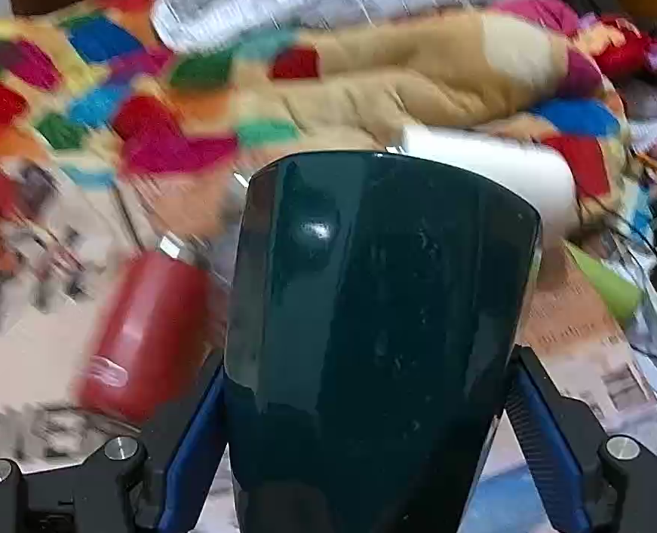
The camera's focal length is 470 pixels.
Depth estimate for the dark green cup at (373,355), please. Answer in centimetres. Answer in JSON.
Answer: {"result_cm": 8.5}
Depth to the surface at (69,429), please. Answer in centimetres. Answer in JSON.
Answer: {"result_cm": 26.0}
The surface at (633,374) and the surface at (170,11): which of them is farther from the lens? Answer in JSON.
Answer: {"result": "surface at (170,11)"}
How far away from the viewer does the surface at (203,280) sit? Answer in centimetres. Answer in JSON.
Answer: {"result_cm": 28.1}
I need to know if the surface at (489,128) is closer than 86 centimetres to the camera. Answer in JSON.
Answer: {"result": true}
